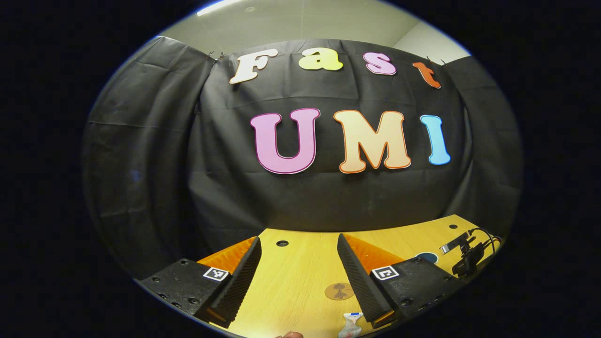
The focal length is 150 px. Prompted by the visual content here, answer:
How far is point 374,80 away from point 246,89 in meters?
0.662

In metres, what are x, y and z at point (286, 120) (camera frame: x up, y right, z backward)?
(0.253, -0.062, -0.613)

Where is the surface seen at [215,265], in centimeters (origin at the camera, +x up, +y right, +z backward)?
(-7.5, -6.0, -7.4)

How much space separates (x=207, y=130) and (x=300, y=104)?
490 mm

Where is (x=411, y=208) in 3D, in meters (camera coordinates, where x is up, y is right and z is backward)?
(-0.192, 0.519, -0.544)

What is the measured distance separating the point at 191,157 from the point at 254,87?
525mm

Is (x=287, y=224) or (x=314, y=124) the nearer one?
(x=314, y=124)

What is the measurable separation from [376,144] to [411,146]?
0.182m

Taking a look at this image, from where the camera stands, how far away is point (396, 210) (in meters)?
0.562

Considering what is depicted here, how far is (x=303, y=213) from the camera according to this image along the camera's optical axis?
2.121 feet

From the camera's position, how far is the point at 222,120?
0.641 m

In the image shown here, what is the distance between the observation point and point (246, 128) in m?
0.644

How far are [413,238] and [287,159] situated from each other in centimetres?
66.6

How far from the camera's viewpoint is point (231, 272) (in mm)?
69

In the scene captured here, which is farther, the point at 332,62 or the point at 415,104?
the point at 332,62

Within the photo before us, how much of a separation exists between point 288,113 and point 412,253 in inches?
31.65

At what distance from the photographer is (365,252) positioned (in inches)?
3.80

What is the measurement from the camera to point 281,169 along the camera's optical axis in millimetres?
629

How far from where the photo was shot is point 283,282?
308 mm

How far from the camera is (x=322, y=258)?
430 millimetres

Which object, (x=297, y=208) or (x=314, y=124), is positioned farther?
(x=297, y=208)
